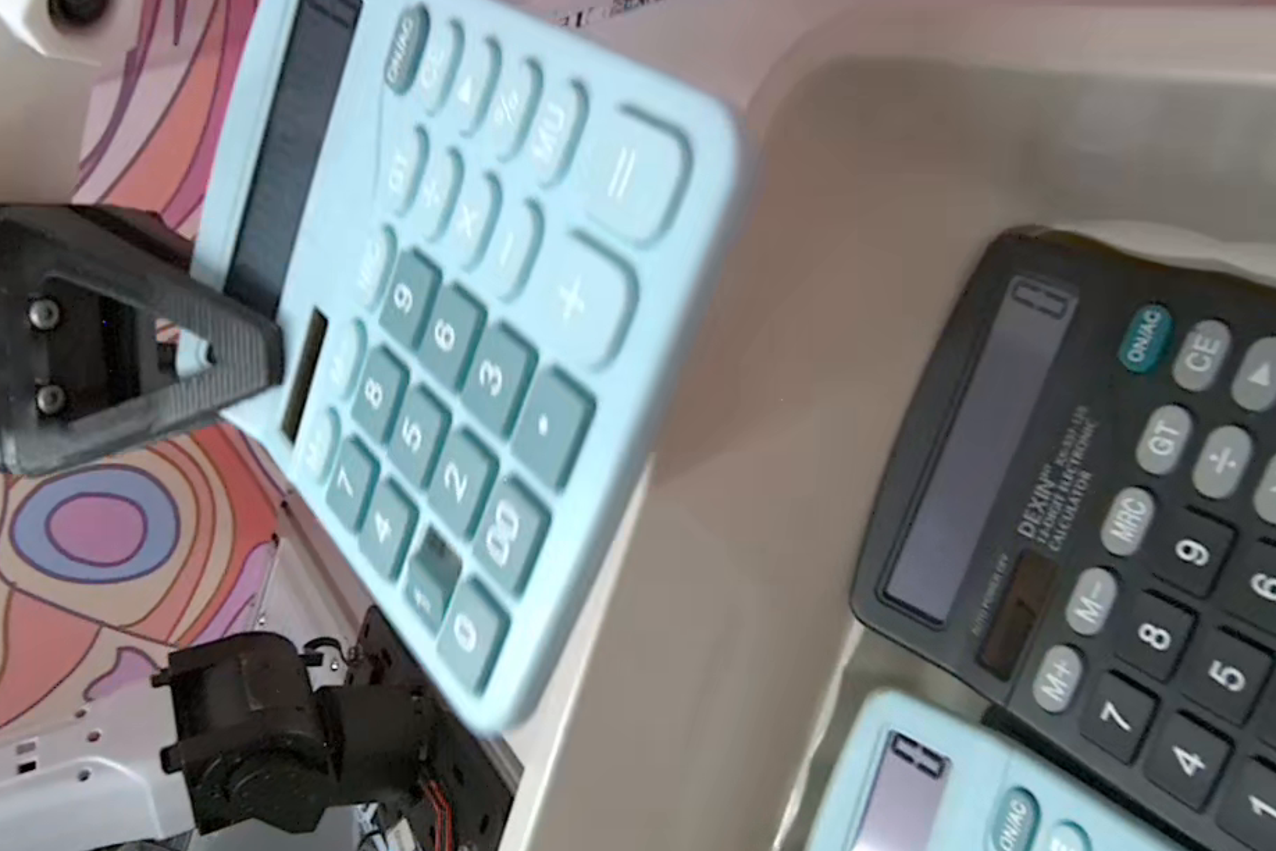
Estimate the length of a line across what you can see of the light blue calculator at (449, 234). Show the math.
True size ≈ 12.1 cm
Endpoints: (332, 534), (534, 19)
Apparent size = √((534 - 332)² + (534 - 19)²) = 553 px
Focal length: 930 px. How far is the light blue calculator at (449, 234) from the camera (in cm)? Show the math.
Depth = focal length × true size / apparent size = 930 × 12.1 / 553 = 20.3 cm
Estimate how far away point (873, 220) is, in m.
0.251
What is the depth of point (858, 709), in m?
0.298
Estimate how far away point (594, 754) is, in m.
0.257
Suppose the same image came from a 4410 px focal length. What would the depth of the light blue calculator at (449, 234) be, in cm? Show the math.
Depth = focal length × true size / apparent size = 4410 × 12.1 / 553 = 96.5 cm
